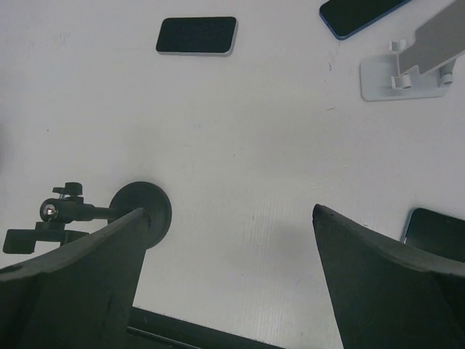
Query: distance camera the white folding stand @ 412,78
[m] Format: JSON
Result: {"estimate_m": 0.393}
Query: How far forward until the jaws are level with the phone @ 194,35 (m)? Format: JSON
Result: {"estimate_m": 0.426}
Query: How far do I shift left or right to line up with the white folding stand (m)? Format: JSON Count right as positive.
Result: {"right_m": 0.252}
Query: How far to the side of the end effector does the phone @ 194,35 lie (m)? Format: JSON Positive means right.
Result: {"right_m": -0.068}
